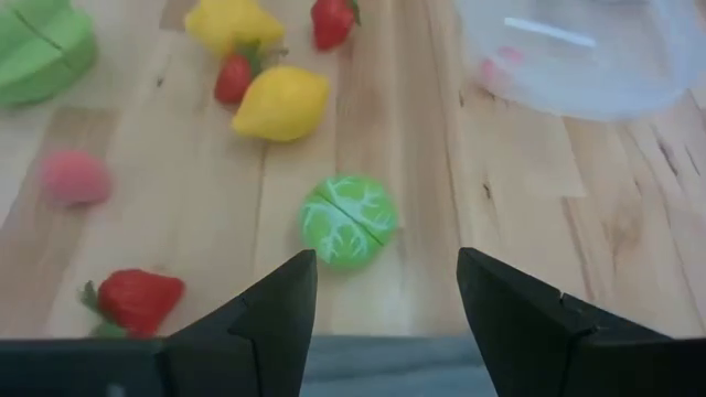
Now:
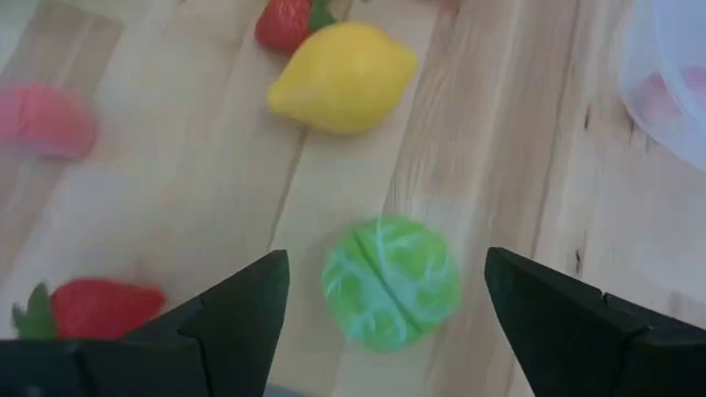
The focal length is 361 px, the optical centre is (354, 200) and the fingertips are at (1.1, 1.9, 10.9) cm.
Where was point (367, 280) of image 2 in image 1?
[328, 209]
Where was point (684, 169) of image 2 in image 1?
[537, 117]
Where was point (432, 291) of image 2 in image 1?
[374, 205]
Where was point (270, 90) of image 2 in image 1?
[233, 122]
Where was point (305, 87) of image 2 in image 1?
[257, 114]
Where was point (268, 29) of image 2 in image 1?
[224, 88]
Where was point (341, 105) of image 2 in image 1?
[285, 116]
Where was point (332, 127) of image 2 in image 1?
[283, 137]
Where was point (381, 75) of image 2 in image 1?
[309, 94]
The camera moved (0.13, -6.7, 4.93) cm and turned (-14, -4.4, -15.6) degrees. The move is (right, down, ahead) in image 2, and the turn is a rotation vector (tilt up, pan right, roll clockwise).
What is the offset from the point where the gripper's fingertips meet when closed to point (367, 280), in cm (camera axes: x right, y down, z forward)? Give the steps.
Same point in image 1: (328, 209)
Lens distortion: small
Without the rotation = (328, 209) rotated by (14, 4.4, 15.6) degrees = (366, 117)
Disparity in y = 117 - 280 = -163 px
Pixels from centre = 117 - 200 = -83 px
Depth = (focal length × move down - pixels from centre × move ahead) / disparity = (361 × (-6.7) - (-83) × 4.93) / (-163) = (-2418.7 - (-409.19)) / (-163) = -2009.51 / (-163) = 12.3 cm
Right of the camera = (x - centre x) × depth / focal length = (367 - 354) × 12.3 / 361 = 0.4 cm
Down from the camera = (y - centre y) × depth / focal length = (280 - 200) × 12.3 / 361 = 2.7 cm
Offset = (right, down, depth) - fingertips = (0.4, 2.7, 12.3) - (1.1, 1.9, 10.9) = (-0.7, 0.8, 1.4) cm
Between the fingers? maybe
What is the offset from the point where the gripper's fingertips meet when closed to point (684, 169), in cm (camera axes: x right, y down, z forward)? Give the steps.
Same point in image 1: (537, 117)
Lens distortion: small
Without the rotation = (537, 117) rotated by (14, 4.4, 15.6) degrees = (620, 77)
Disparity in y = 77 - 169 = -92 px
Pixels from centre = 77 - 200 = -123 px
Depth = (focal length × move down - pixels from centre × move ahead) / disparity = (361 × (-6.7) - (-123) × 4.93) / (-92) = (-2418.7 - (-606.39)) / (-92) = -1812.31 / (-92) = 19.7 cm
Right of the camera ≈ 18.3 cm
Down from the camera ≈ -1.8 cm
Offset = (right, down, depth) - fingertips = (18.3, -1.8, 19.7) - (1.1, 1.9, 10.9) = (17.2, -3.7, 8.8) cm
Between the fingers? no
